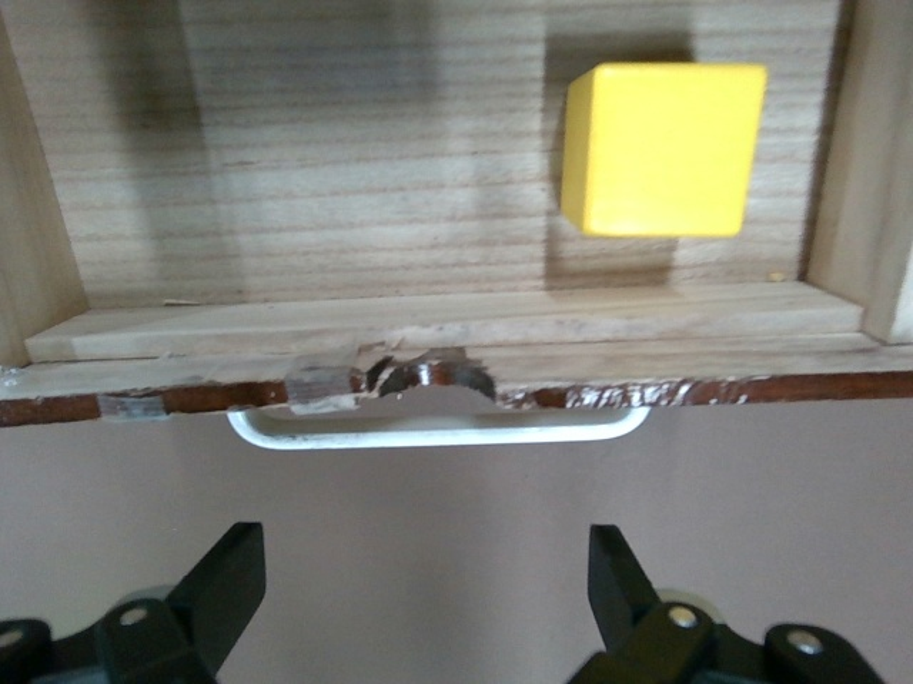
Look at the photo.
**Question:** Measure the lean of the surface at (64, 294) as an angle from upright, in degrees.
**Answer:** 5 degrees.

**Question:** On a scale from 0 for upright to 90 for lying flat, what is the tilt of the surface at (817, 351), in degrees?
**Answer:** 8 degrees.

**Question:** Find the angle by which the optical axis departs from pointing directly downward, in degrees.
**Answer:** 17 degrees.

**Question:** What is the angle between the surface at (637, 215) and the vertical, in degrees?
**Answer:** 87 degrees.

